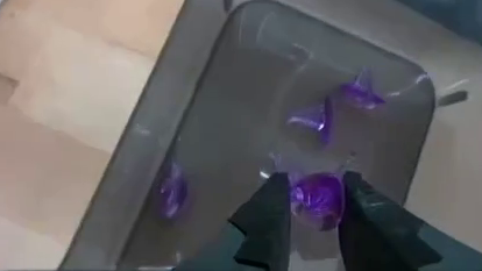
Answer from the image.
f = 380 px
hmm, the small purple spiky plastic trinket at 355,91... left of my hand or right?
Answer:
Right
